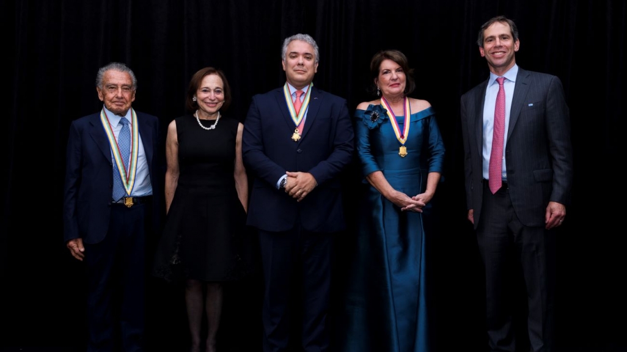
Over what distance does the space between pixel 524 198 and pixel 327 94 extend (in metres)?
1.19

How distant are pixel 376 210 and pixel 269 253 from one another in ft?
2.06

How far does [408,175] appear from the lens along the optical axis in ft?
9.86

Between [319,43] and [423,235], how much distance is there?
1453 millimetres

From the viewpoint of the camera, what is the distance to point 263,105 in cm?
303

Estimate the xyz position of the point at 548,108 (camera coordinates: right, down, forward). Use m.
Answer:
(1.20, -0.35, 2.84)

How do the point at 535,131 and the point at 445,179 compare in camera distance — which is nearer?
the point at 535,131

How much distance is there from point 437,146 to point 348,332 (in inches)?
45.4

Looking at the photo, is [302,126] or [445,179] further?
[445,179]

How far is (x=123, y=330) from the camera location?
120 inches

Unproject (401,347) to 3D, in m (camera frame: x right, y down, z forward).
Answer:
(0.47, 0.91, 2.95)

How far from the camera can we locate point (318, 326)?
299 centimetres

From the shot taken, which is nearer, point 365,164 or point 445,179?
point 365,164

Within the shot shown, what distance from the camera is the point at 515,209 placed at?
286 cm

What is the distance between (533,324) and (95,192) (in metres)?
2.41

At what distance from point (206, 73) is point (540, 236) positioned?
200 cm

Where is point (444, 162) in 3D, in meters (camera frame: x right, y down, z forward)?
(0.73, -0.08, 3.09)

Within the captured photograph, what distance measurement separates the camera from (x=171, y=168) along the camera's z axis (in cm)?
315

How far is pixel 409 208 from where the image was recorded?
115 inches

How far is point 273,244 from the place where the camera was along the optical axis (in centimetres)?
296

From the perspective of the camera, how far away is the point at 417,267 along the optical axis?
298 cm
